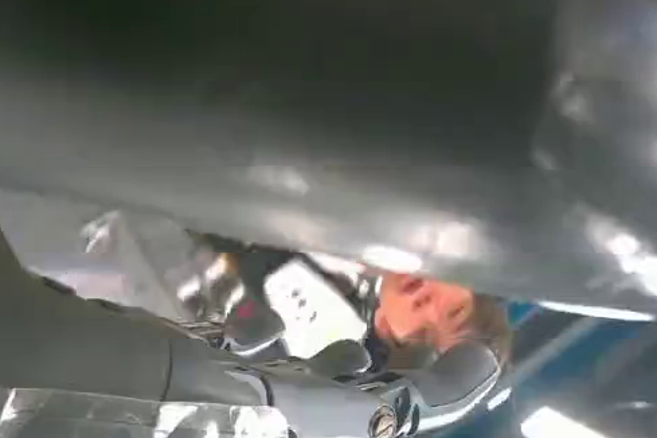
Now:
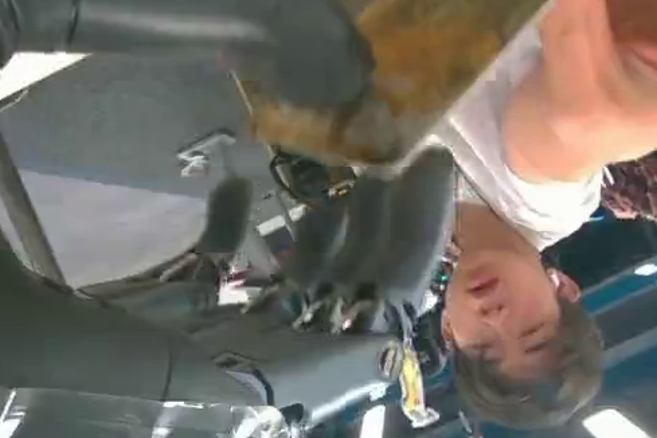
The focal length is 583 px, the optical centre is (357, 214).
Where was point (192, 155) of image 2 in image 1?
[96, 226]
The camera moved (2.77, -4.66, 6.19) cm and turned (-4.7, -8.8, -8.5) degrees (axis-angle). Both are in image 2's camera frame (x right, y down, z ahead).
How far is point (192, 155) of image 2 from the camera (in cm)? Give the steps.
Match in image 1: (96, 226)
Lens distortion: small
Corrected for the turn = (96, 226) rotated by (4.7, 8.8, 8.5) degrees = (201, 148)
Parallax in x = 201 - 192 = 9 px, too small to triangulate
Depth ~ 366.3 cm
